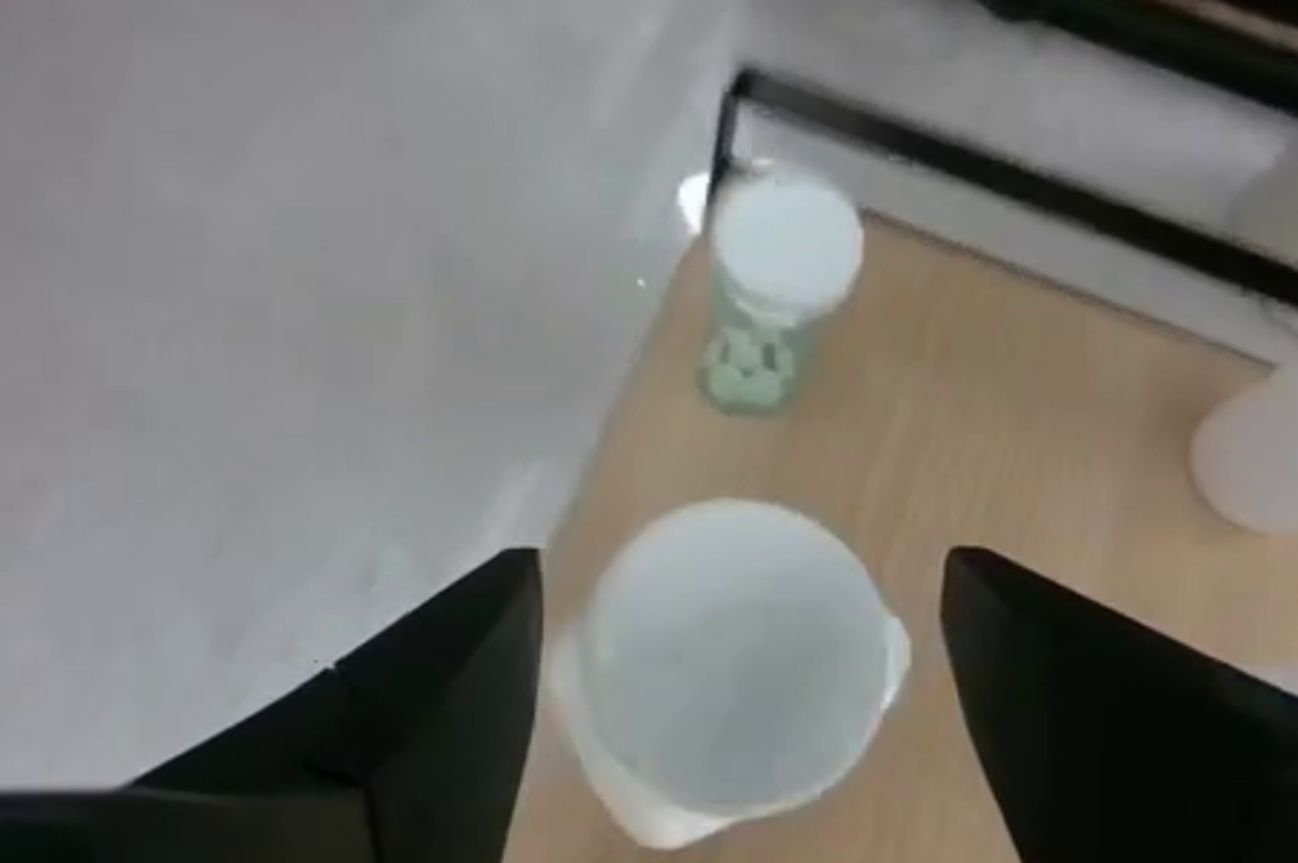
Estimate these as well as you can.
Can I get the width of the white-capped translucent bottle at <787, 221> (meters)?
0.023
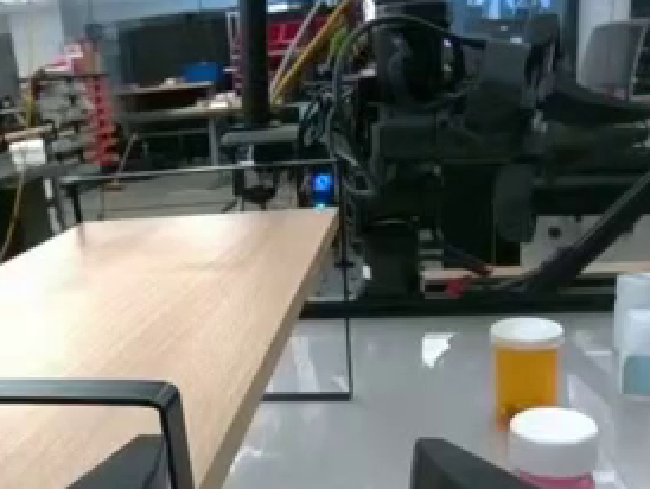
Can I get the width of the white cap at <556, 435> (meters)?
0.037
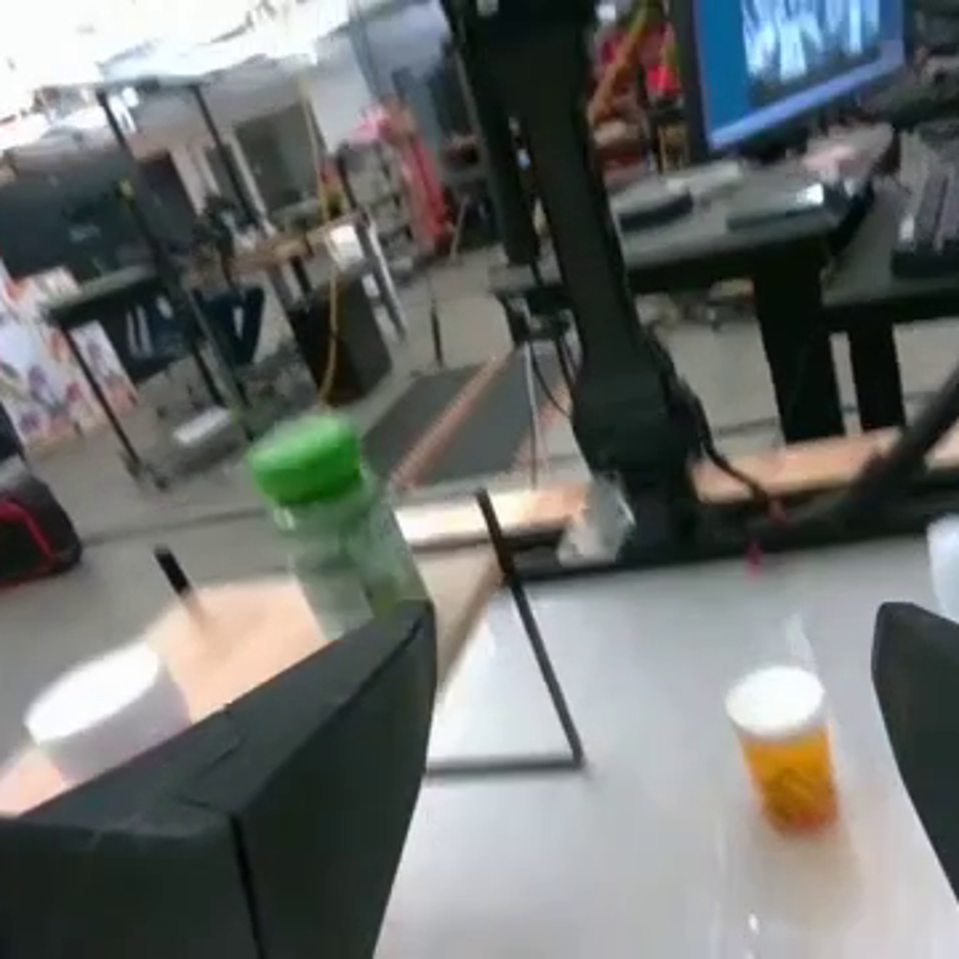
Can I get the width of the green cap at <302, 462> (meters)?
0.043
